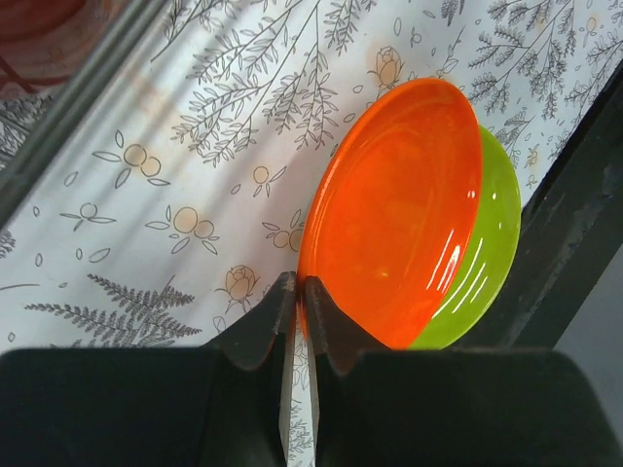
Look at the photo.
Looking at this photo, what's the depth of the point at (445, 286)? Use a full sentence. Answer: The point at (445, 286) lies at roughly 9.1 inches from the camera.
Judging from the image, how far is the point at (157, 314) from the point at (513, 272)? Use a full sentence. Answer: As the crow flies, the point at (157, 314) to the point at (513, 272) is 10.2 inches.
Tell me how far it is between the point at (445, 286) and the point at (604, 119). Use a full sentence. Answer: The vector from the point at (445, 286) to the point at (604, 119) has a length of 7.8 inches.
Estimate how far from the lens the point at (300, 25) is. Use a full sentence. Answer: The camera's distance to the point at (300, 25) comes out to 7.1 inches.
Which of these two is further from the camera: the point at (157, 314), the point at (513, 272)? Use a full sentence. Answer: Of the point at (157, 314) and the point at (513, 272), the more distant from the viewpoint is the point at (513, 272).
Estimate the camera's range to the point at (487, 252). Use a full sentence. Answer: Seen from the camera, the point at (487, 252) lies at a depth of 10.0 inches.
